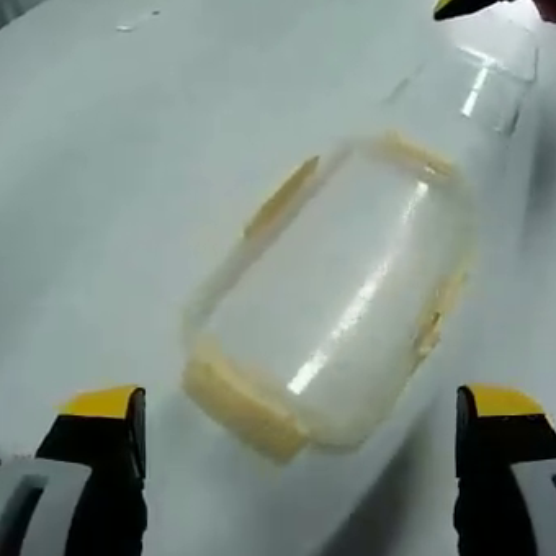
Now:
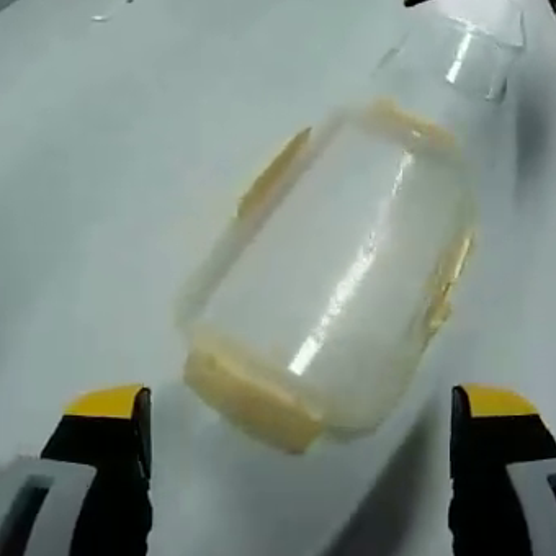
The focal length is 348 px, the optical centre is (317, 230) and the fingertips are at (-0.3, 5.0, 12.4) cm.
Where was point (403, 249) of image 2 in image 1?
[404, 278]
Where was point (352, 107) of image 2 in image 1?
[360, 138]
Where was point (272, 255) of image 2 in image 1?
[278, 278]
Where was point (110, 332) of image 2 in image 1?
[116, 335]
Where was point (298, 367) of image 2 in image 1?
[296, 386]
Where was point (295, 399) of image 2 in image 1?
[288, 416]
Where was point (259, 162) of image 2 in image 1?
[269, 186]
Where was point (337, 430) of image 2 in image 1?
[324, 447]
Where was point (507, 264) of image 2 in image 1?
[503, 296]
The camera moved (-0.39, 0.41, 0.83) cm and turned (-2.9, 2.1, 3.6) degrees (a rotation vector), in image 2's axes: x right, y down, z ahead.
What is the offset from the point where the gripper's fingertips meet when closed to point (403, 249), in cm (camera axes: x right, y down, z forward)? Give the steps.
Same point in image 1: (404, 278)
Lens distortion: too large to triangulate
Depth by eye ≈ 18.1 cm
Right of the camera = (x - centre x) * depth / focal length = (403 - 317) * 18.1 / 348 = 4.5 cm
Down from the camera = (y - centre y) * depth / focal length = (249 - 230) * 18.1 / 348 = 1.0 cm
From the fingertips = (right, down, depth) - fingertips = (4.5, 1.0, 18.1) - (-0.3, 5.0, 12.4) = (4.8, -4.0, 5.7) cm
If I closed now, would that point be between the fingertips? no
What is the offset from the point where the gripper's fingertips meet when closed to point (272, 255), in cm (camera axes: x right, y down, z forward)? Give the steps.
Same point in image 1: (278, 278)
Lens distortion: small
With the camera's turn undone = (278, 278) rotated by (2.9, -2.1, -3.6) degrees = (268, 263)
Parallax in y = 263 - 255 = 8 px, too small to triangulate
Depth by eye ≈ 17.6 cm
Right of the camera = (x - centre x) * depth / focal length = (272 - 317) * 17.6 / 348 = -2.3 cm
Down from the camera = (y - centre y) * depth / focal length = (255 - 230) * 17.6 / 348 = 1.3 cm
From the fingertips = (right, down, depth) - fingertips = (-2.3, 1.3, 17.6) - (-0.3, 5.0, 12.4) = (-2.0, -3.7, 5.2) cm
If I closed now, would that point be between the fingertips? no
